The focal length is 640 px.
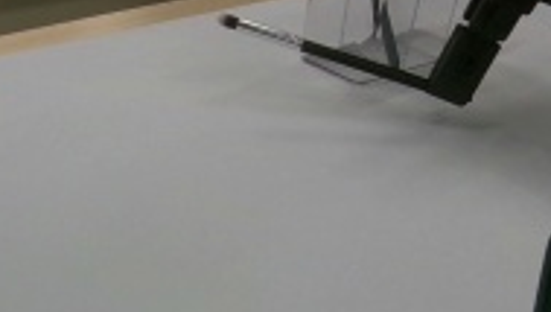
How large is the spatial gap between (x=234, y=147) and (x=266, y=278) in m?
0.11

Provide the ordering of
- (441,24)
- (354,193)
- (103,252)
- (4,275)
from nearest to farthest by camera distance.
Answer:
(4,275) < (103,252) < (354,193) < (441,24)

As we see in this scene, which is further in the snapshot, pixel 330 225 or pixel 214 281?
pixel 330 225

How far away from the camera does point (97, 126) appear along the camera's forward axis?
354 mm

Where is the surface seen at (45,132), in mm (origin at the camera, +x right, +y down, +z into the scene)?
(-129, -14, 343)

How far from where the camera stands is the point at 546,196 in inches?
13.28

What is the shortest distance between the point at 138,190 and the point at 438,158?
16.4cm

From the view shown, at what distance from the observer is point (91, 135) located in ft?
1.13

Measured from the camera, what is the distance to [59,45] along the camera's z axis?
1.501ft

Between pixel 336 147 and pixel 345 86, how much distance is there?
87 mm

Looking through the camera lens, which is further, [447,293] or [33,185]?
[33,185]

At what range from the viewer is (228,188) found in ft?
1.03

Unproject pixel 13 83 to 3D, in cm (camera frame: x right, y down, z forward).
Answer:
(-17.0, -4.8, 39.4)

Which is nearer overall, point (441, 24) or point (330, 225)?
point (330, 225)

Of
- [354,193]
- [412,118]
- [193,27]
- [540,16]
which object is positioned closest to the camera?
[354,193]

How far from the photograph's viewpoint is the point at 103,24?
1.859ft

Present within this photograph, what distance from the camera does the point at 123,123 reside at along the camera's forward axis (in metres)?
0.36

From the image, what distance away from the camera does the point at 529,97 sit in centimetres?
44.4

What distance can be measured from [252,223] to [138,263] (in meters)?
0.06

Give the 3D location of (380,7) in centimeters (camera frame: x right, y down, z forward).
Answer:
(6.2, -9.0, 41.6)

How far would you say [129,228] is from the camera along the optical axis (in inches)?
10.80

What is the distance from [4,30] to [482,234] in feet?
4.92

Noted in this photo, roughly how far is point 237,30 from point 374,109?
6.17 inches
